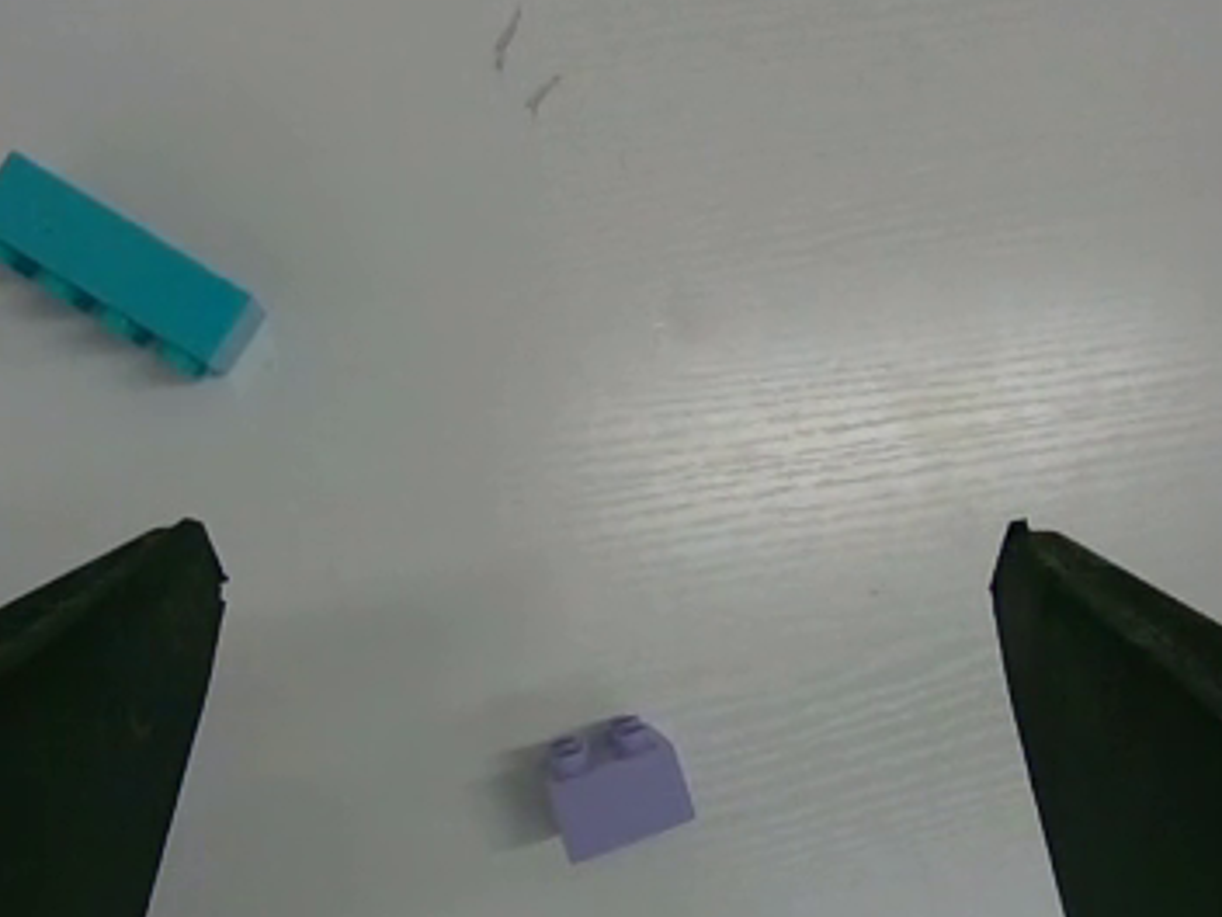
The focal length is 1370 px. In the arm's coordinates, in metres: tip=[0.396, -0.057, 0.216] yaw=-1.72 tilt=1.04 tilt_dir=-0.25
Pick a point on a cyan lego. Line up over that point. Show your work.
Cyan lego: pixel (60, 234)
Spot straight below the gripper: (501, 592)
Error right in the image: about -0.104 m
Error up in the image: about 0.080 m
Image right, in the arm's axes = (cos(yaw), sin(yaw)) = (cos(-1.72), sin(-1.72)) = (-0.149, -0.989)
Image up, in the arm's axes = (-sin(yaw), cos(yaw)) = (0.989, -0.149)
Move = error right * image right + error up * image up = -0.104 * (-0.149, -0.989) + 0.080 * (0.989, -0.149) = (0.095, 0.091) m
Goal = tip + move = (0.396, -0.057) + (0.095, 0.091) = (0.491, 0.034) m
Length of the move = sqrt(0.095^2 + 0.091^2) = 0.132 m
Lined up already (within 0.02 m)? 0.132 >= 0.02, so no
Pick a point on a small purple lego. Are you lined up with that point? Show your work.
Small purple lego: pixel (616, 772)
Spot straight below the gripper: (501, 592)
Error right in the image: about 0.026 m
Error up in the image: about -0.044 m
Image right, in the arm's axes = (cos(yaw), sin(yaw)) = (cos(-1.72), sin(-1.72)) = (-0.149, -0.989)
Image up, in the arm's axes = (-sin(yaw), cos(yaw)) = (0.989, -0.149)
Move = error right * image right + error up * image up = 0.026 * (-0.149, -0.989) + (-0.044) * (0.989, -0.149) = (-0.047, -0.019) m
Goal = tip + move = (0.396, -0.057) + (-0.047, -0.019) = (0.349, -0.076) m
Length of the move = sqrt((-0.047)^2 + (-0.019)^2) = 0.051 m
Lined up (within 0.02 m)? 0.051 >= 0.02, so no
